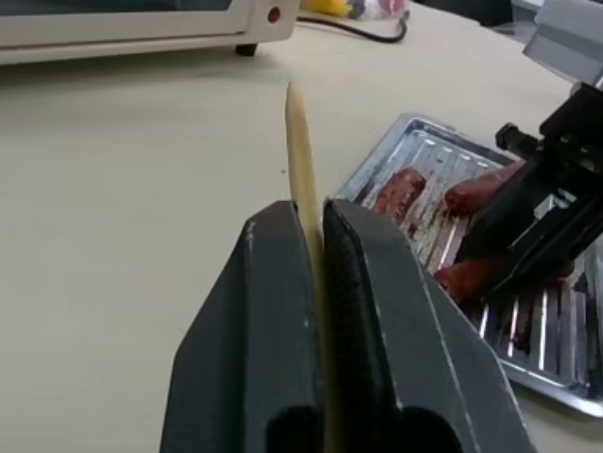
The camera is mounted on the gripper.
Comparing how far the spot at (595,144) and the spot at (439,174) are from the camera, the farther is the spot at (439,174).
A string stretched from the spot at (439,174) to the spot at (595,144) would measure 12.8 cm.
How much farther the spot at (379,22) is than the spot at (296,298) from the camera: 66.7 cm.
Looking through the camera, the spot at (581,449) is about 22.9 cm away.
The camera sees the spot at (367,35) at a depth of 65.4 cm.
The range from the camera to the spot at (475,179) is 36.2 cm.
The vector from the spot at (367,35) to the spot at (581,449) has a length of 51.2 cm.
